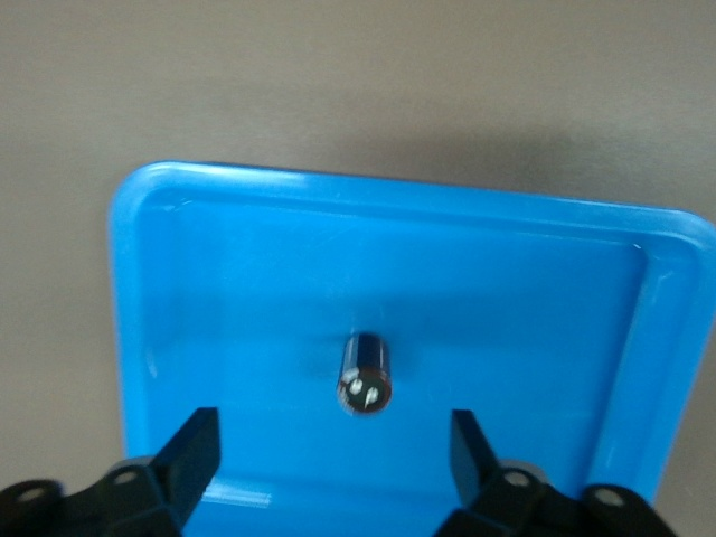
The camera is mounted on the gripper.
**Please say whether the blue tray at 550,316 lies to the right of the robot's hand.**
Yes.

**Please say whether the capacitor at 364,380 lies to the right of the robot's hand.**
Yes.

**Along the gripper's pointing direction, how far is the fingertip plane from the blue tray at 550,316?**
11.0 centimeters.

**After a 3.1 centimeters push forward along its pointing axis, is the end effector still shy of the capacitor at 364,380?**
Yes.

